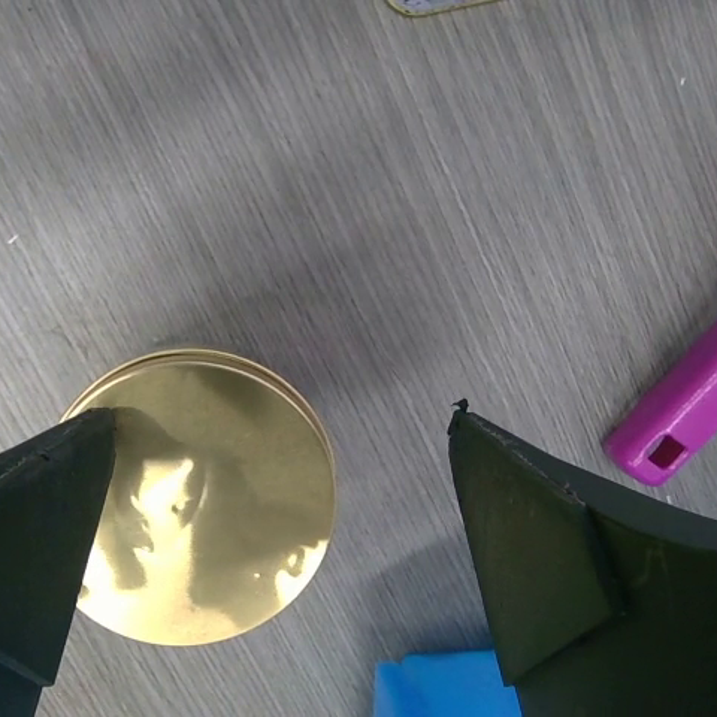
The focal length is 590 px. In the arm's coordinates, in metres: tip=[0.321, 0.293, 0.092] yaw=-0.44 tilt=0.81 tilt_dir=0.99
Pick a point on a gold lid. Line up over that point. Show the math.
Gold lid: pixel (217, 522)
Going straight down, the gripper lands at: (273, 423)
Gap right in the image ~ -0.015 m
Gap up in the image ~ -0.027 m
Image right, in the arm's axes = (cos(yaw), sin(yaw)) = (cos(-0.44), sin(-0.44)) = (0.905, -0.426)
Image up, in the arm's axes = (-sin(yaw), cos(yaw)) = (0.426, 0.905)
Move = gap right * image right + gap up * image up = -0.015 * (0.905, -0.426) + (-0.027) * (0.426, 0.905) = (-0.025, -0.018) m
Goal = tip + move = (0.321, 0.293) + (-0.025, -0.018) = (0.296, 0.275) m
Distance to move = sqrt((-0.025)**2 + (-0.018)**2) = 0.031 m
Lined up to begin with (within 0.02 m)? 0.031 >= 0.02, so no
